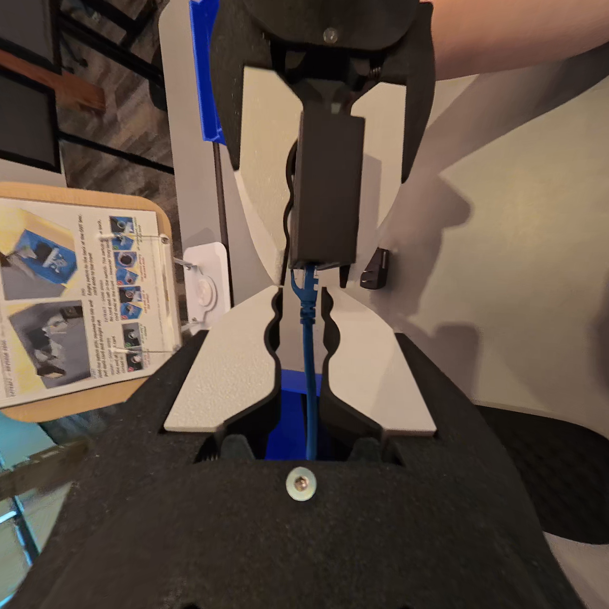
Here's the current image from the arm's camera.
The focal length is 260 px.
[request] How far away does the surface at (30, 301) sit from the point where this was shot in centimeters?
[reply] Around 36.0 centimetres.
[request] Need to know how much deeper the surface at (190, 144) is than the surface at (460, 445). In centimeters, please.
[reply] Around 53.5 centimetres.
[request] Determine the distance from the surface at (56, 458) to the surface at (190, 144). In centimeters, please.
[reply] Around 555.9 centimetres.
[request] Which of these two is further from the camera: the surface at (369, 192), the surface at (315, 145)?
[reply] The surface at (369, 192).
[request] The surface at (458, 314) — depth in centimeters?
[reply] Around 32.6 centimetres.
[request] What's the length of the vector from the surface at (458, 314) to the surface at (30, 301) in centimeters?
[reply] Around 58.3 centimetres.
